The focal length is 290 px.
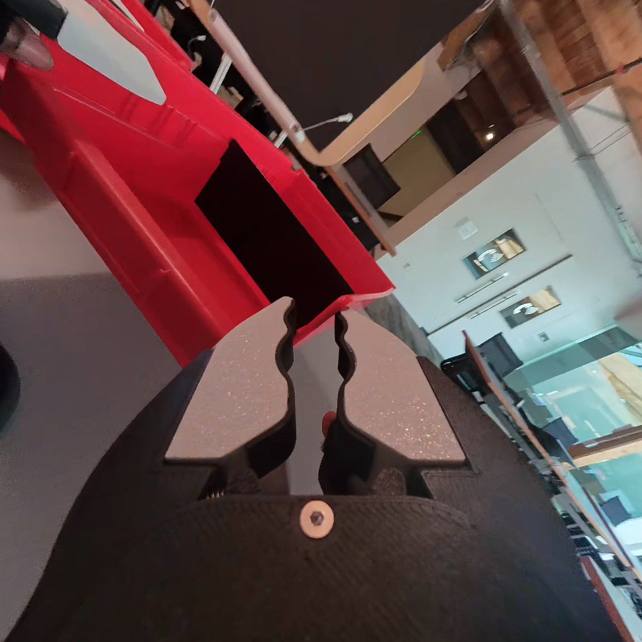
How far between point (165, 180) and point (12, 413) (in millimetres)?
198

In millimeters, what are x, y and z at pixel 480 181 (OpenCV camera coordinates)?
(2304, -2025, 4190)

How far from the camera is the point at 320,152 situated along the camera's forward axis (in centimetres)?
48.6

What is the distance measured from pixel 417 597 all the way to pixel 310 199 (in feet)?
1.27

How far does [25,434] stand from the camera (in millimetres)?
156

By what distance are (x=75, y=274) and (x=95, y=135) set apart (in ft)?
0.35

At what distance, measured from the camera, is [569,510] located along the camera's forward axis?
2.47m

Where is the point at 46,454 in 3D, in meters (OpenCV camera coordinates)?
(-0.155, 0.075, 0.157)

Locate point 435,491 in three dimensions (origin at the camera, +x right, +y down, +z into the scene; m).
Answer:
(0.023, 0.035, 0.058)

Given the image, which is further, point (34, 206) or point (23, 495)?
point (34, 206)

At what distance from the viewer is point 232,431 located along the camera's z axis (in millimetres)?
69

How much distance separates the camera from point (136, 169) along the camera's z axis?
21.9 centimetres

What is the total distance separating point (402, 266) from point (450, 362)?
2.34 meters

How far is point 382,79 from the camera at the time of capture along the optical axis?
17.99 inches

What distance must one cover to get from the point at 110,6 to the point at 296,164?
8.902 ft

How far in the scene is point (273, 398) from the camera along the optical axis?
0.08 metres

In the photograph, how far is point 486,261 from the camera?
4504 mm

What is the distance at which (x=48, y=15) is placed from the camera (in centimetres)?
12.1

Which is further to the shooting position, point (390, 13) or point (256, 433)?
point (390, 13)

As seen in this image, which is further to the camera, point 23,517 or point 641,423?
point 641,423

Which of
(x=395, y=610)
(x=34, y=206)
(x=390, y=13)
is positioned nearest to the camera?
(x=395, y=610)

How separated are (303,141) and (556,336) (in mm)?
5884

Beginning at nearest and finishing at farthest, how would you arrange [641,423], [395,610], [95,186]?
[395,610] < [95,186] < [641,423]
